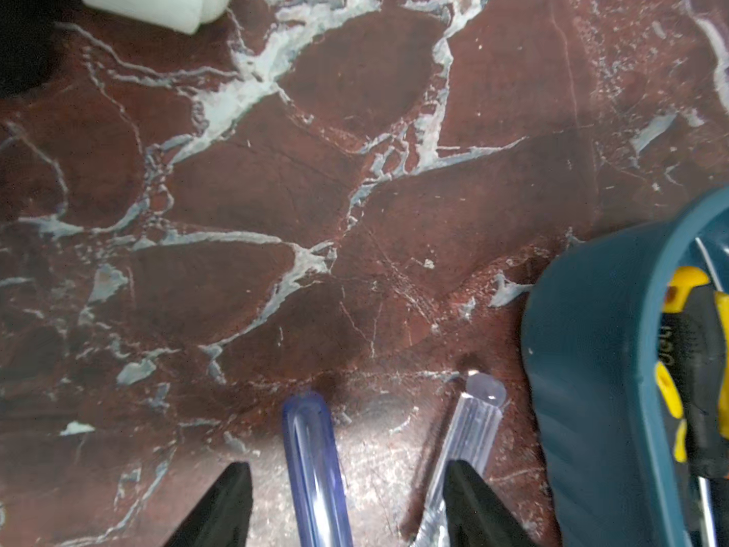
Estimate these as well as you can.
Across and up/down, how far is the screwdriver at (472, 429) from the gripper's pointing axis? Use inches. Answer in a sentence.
The sideways and vertical offset from the gripper's axis to the screwdriver at (472, 429) is 1.9 inches to the right and 0.9 inches down.

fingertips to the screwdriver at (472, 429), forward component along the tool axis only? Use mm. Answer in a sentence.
Projected onto the approach axis, the distance from the fingertips to the screwdriver at (472, 429) comes to 34 millimeters.

